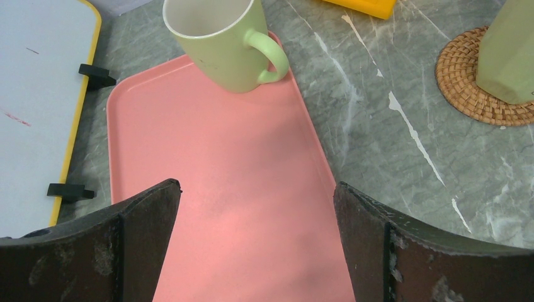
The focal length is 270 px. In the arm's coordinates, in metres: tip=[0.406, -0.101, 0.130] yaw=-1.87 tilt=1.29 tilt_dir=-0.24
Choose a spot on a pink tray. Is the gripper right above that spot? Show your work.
Pink tray: at (254, 251)
Spot straight below the gripper: (284, 217)
Offset right in the picture ~ -0.028 m
Offset up in the picture ~ -0.029 m
Picture right, in the arm's axes = (cos(yaw), sin(yaw)) = (cos(-1.87), sin(-1.87)) = (-0.295, -0.956)
Picture up, in the arm's axes = (-sin(yaw), cos(yaw)) = (0.956, -0.295)
Move = offset right * picture right + offset up * picture up = -0.028 * (-0.295, -0.956) + (-0.029) * (0.956, -0.295) = (-0.019, 0.035) m
Goal = tip + move = (0.406, -0.101) + (-0.019, 0.035) = (0.387, -0.066) m
Distance to move = sqrt((-0.019)**2 + 0.035**2) = 0.040 m
Lined up (within 0.02 m)? 0.040 >= 0.02, so no
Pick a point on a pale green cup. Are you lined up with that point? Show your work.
Pale green cup: at (225, 60)
Spot straight below the gripper: (284, 217)
Offset right in the picture ~ -0.038 m
Offset up in the picture ~ 0.121 m
Picture right, in the arm's axes = (cos(yaw), sin(yaw)) = (cos(-1.87), sin(-1.87)) = (-0.295, -0.956)
Picture up, in the arm's axes = (-sin(yaw), cos(yaw)) = (0.956, -0.295)
Move = offset right * picture right + offset up * picture up = -0.038 * (-0.295, -0.956) + 0.121 * (0.956, -0.295) = (0.127, 0.001) m
Goal = tip + move = (0.406, -0.101) + (0.127, 0.001) = (0.533, -0.100) m
Distance to move = sqrt(0.127**2 + 0.001**2) = 0.127 m
Lined up (within 0.02 m)? 0.127 >= 0.02, so no
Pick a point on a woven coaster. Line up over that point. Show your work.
Woven coaster: at (477, 104)
Spot straight below the gripper: (284, 217)
Offset right in the picture ~ 0.179 m
Offset up in the picture ~ 0.096 m
Picture right, in the arm's axes = (cos(yaw), sin(yaw)) = (cos(-1.87), sin(-1.87)) = (-0.295, -0.956)
Picture up, in the arm's axes = (-sin(yaw), cos(yaw)) = (0.956, -0.295)
Move = offset right * picture right + offset up * picture up = 0.179 * (-0.295, -0.956) + 0.096 * (0.956, -0.295) = (0.039, -0.199) m
Goal = tip + move = (0.406, -0.101) + (0.039, -0.199) = (0.445, -0.300) m
Distance to move = sqrt(0.039**2 + (-0.199)**2) = 0.203 m
Lined up already (within 0.02 m)? 0.203 >= 0.02, so no
